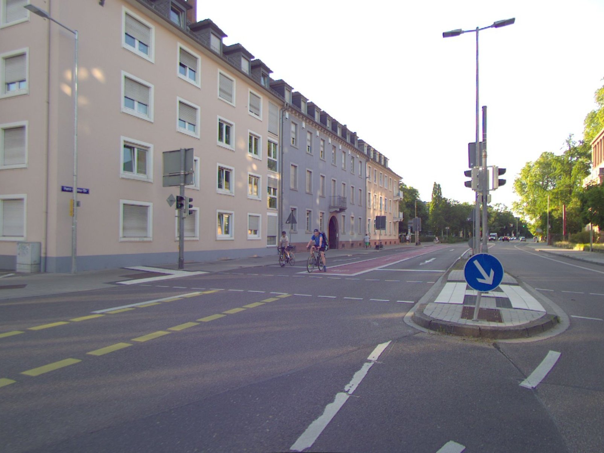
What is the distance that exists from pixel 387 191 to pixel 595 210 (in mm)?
32554

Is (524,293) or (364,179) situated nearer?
(524,293)

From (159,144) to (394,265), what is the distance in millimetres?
12395

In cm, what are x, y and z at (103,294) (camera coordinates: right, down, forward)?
(-491, 162, 927)

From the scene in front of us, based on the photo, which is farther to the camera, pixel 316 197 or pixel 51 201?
pixel 316 197

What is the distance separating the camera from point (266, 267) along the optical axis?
1606 cm

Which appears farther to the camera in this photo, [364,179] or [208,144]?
[364,179]

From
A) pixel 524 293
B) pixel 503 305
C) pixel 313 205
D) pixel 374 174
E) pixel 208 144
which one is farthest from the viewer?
pixel 374 174

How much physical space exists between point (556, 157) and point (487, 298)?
273 ft

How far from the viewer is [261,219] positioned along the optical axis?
26.3 m

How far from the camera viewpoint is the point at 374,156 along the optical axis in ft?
181

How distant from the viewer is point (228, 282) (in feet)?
36.4

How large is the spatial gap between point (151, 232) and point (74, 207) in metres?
3.71

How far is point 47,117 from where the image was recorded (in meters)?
13.7

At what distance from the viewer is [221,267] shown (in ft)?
53.6

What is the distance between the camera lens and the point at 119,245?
52.6ft

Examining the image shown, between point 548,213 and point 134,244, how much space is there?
73.3 m

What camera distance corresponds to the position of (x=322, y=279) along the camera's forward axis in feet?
38.4

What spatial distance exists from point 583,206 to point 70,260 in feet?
113

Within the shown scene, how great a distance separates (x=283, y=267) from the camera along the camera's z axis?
16.1 m

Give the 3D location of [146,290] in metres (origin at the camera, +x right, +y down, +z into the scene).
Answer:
(-4.08, 1.61, 9.83)

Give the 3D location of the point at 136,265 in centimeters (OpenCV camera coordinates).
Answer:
(-679, 154, 1538)

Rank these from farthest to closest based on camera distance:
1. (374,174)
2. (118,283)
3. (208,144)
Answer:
1. (374,174)
2. (208,144)
3. (118,283)
